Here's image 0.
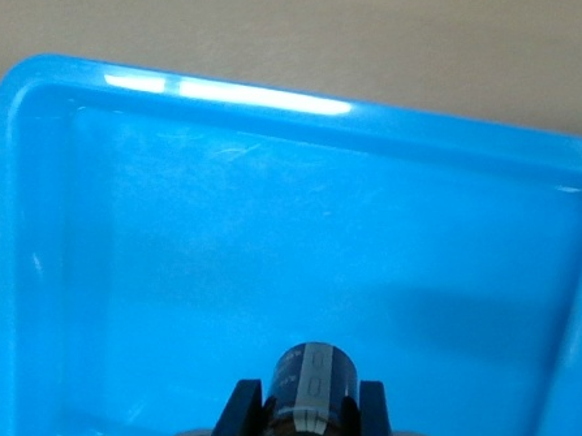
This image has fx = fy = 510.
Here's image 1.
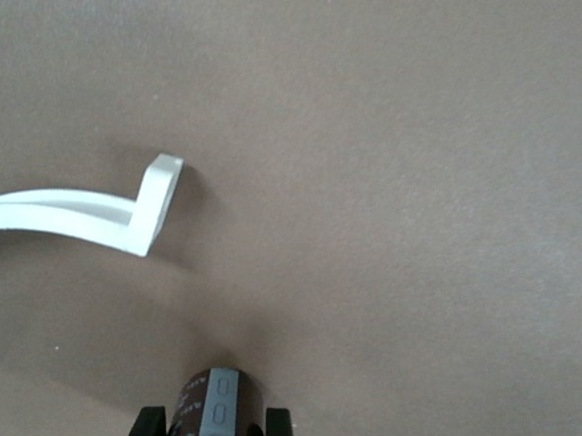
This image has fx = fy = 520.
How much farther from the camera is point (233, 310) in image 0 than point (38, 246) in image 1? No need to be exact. 13 centimeters.
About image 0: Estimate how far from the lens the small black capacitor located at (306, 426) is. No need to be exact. Approx. 13 centimeters.
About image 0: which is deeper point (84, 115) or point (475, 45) Point (84, 115).
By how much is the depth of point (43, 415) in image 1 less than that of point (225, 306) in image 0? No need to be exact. 12 centimeters.
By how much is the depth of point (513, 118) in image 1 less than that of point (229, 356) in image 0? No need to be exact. 14 centimeters.
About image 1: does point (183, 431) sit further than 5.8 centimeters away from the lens Yes.
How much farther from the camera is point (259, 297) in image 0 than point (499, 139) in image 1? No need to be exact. 12 centimeters.
